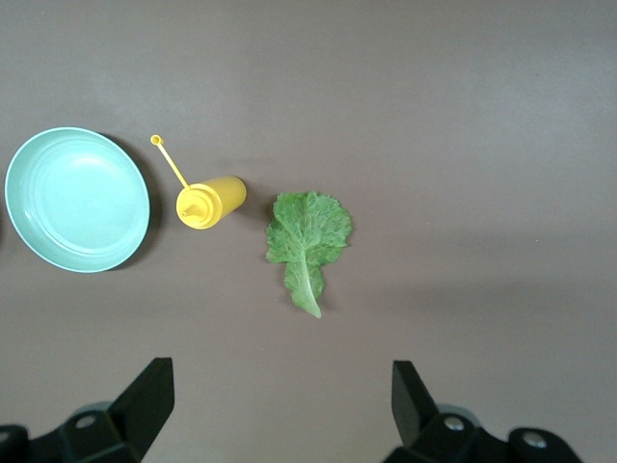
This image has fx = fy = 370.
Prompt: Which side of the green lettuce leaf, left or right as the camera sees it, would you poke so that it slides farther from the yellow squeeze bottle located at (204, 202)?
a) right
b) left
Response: b)

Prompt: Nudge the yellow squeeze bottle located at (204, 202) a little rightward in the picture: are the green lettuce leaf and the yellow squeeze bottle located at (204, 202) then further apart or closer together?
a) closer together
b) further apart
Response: a)

